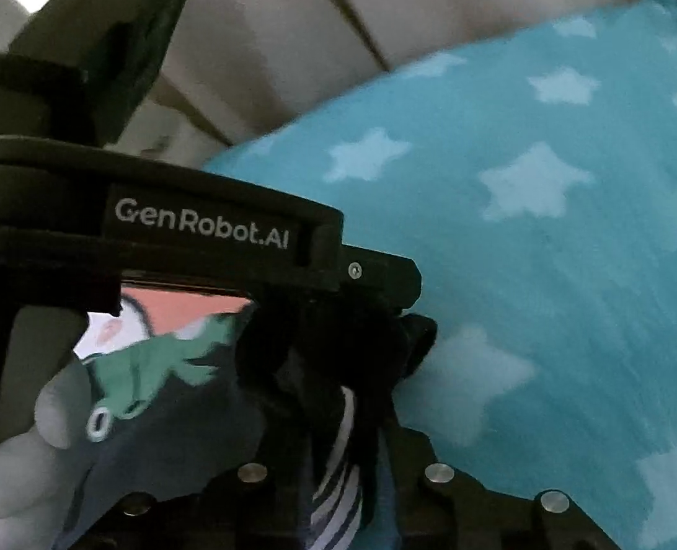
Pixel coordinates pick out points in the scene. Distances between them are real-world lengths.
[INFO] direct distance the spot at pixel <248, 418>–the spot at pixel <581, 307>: 158 mm
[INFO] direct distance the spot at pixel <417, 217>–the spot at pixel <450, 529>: 168 mm
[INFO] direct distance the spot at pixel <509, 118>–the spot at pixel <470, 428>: 190 mm
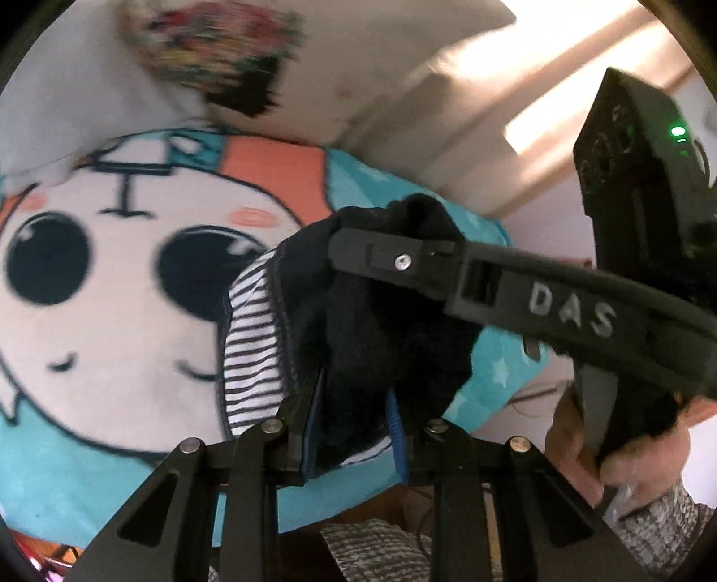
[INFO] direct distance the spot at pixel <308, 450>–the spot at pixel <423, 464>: 32 mm
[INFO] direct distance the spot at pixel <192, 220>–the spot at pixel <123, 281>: 82 mm
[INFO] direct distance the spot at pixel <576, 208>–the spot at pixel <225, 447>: 1211 mm
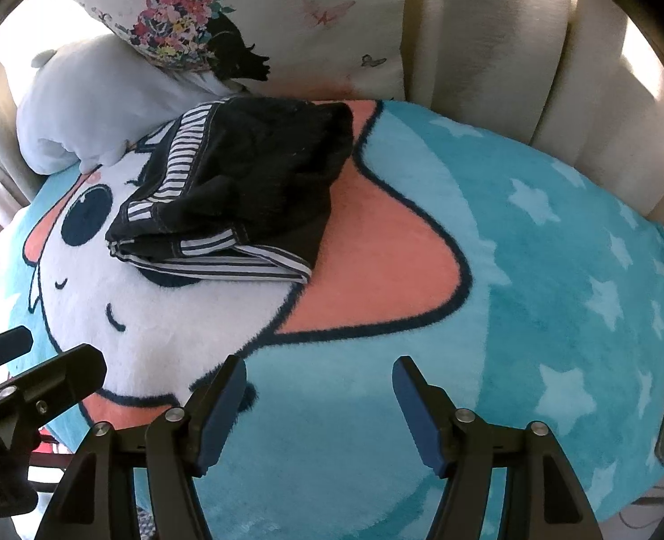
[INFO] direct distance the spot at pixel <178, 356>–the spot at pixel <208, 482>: 80 mm
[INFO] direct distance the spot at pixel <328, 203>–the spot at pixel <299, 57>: 152 mm
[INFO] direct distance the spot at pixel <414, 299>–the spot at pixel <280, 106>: 157 mm
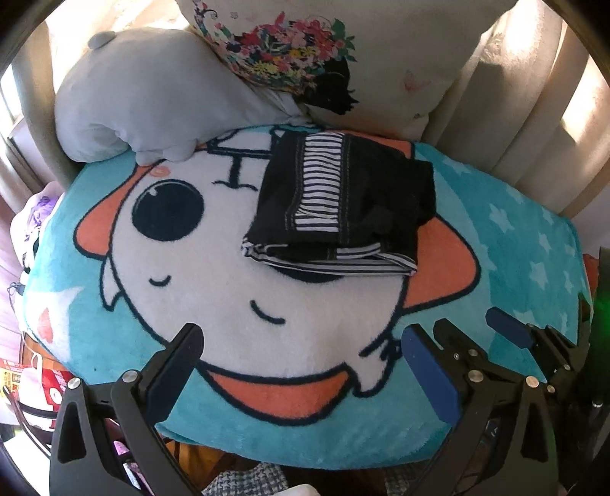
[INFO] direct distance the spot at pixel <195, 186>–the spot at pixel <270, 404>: 245 mm
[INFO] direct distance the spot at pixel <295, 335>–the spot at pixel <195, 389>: 100 mm
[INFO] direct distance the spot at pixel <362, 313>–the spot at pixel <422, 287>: 73 mm
